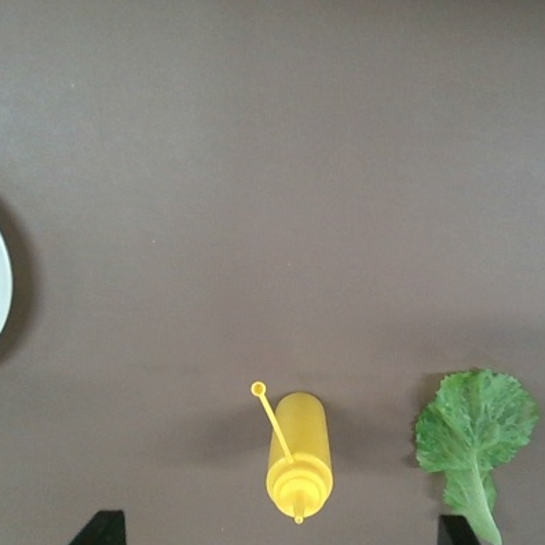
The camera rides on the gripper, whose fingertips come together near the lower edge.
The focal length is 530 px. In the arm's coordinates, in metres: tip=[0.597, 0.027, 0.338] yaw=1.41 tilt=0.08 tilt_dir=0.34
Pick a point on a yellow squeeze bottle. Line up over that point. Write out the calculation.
Yellow squeeze bottle: pixel (300, 471)
Where the gripper would land: (291, 329)
Gap right in the image: about 0.005 m
Gap up in the image: about -0.073 m
Image right, in the arm's axes = (cos(yaw), sin(yaw)) = (cos(1.41), sin(1.41)) = (0.160, 0.987)
Image up, in the arm's axes = (-sin(yaw), cos(yaw)) = (-0.987, 0.160)
Move = gap right * image right + gap up * image up = 0.005 * (0.160, 0.987) + (-0.073) * (-0.987, 0.160) = (0.073, -0.007) m
Target = tip + move = (0.597, 0.027) + (0.073, -0.007) = (0.670, 0.020) m
Length of the move = sqrt(0.073^2 + (-0.007)^2) = 0.073 m
Already lined up (within 0.02 m)? 0.073 >= 0.02, so no
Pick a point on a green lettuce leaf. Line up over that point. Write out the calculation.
Green lettuce leaf: pixel (481, 416)
Where the gripper would land: (291, 329)
Gap right in the image: about 0.177 m
Gap up in the image: about -0.084 m
Image right, in the arm's axes = (cos(yaw), sin(yaw)) = (cos(1.41), sin(1.41)) = (0.160, 0.987)
Image up, in the arm's axes = (-sin(yaw), cos(yaw)) = (-0.987, 0.160)
Move = gap right * image right + gap up * image up = 0.177 * (0.160, 0.987) + (-0.084) * (-0.987, 0.160) = (0.111, 0.161) m
Target = tip + move = (0.597, 0.027) + (0.111, 0.161) = (0.708, 0.188) m
Length of the move = sqrt(0.111^2 + 0.161^2) = 0.196 m
Already lined up (within 0.02 m)? 0.196 >= 0.02, so no
